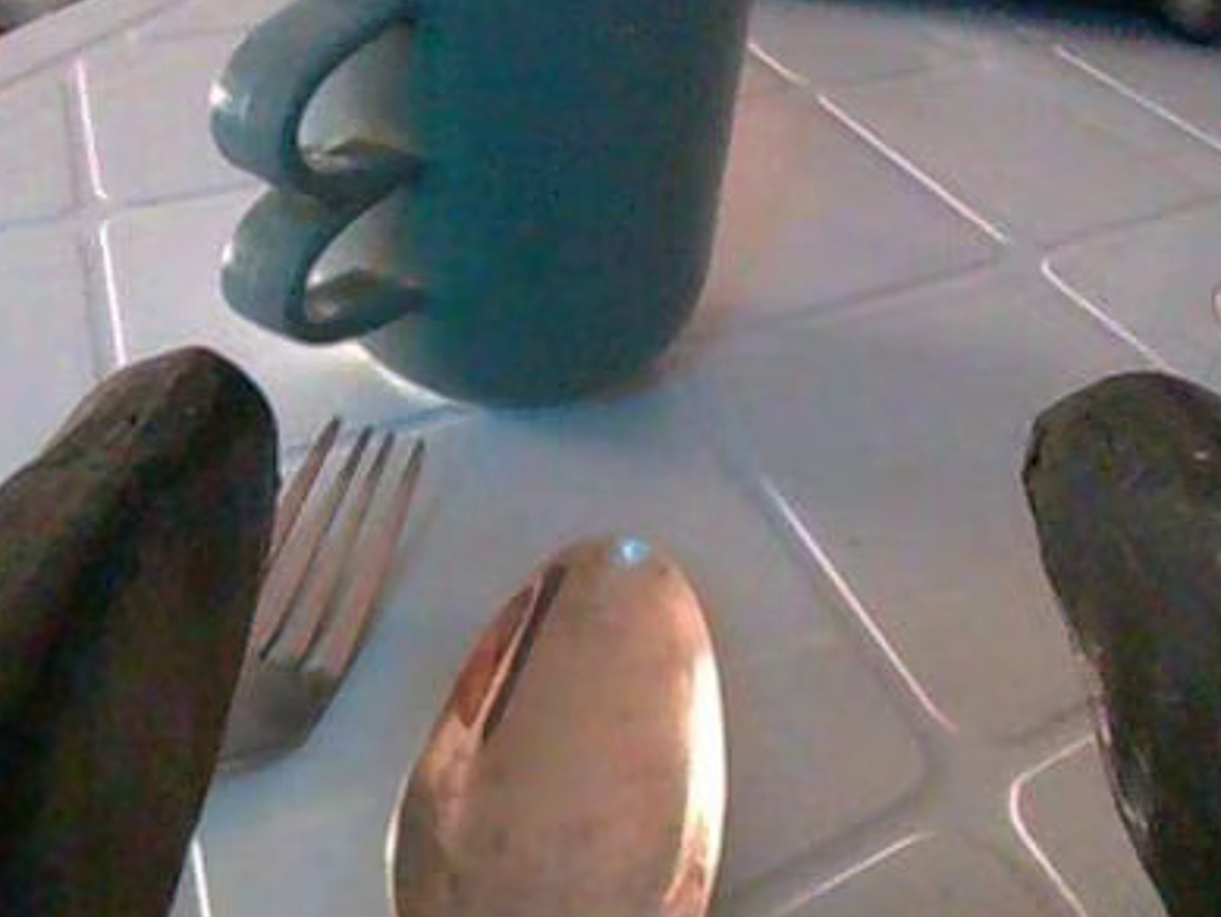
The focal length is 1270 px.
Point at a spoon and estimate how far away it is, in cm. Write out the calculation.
Position in the image: (566, 805)
Edges: (393, 827), (723, 827)
Size in the image = 723 - 393 = 330 px
Actual size ≈ 4.1 cm
Distance from the camera = focal length · actual size / size in the image = 1270 · 4.1 / 330 = 15.8 cm
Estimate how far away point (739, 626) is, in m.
0.193
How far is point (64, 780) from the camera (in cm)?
6.3
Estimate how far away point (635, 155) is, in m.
0.208
